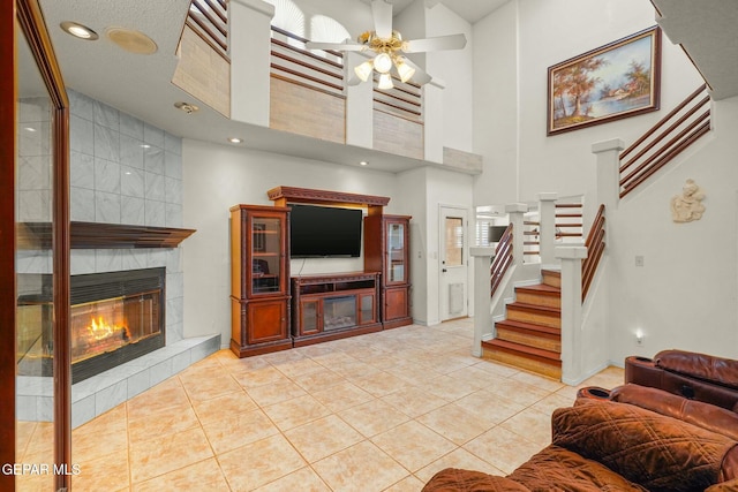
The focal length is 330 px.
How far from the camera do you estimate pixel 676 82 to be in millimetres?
4422

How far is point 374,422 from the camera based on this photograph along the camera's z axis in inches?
105

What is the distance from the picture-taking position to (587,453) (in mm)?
1429

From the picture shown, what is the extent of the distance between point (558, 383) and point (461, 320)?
9.02ft

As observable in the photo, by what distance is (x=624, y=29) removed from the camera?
15.9 ft

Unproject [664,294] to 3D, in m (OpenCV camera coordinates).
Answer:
(3.22, 0.53, 3.62)

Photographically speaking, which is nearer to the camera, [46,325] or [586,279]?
[46,325]

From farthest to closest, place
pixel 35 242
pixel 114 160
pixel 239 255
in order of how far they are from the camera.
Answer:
pixel 239 255, pixel 114 160, pixel 35 242

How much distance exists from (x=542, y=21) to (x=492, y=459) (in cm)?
664

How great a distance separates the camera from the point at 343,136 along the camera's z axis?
4.59m

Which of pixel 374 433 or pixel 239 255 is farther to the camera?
pixel 239 255

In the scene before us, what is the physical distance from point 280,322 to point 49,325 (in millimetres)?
3240

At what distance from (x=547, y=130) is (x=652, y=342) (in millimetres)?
3560

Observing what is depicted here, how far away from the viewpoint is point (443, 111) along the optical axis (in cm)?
605

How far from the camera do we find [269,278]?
452cm

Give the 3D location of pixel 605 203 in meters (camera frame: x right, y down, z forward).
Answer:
(2.87, -0.52, 4.02)

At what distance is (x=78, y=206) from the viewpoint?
3104mm

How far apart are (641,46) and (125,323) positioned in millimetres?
7462

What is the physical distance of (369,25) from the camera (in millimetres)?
6066

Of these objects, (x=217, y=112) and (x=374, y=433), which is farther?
(x=217, y=112)

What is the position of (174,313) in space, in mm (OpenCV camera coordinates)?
(-2427, 850, 4152)

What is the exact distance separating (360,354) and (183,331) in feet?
7.54

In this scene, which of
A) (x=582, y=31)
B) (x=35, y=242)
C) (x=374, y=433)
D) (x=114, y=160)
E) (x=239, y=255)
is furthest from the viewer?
(x=582, y=31)
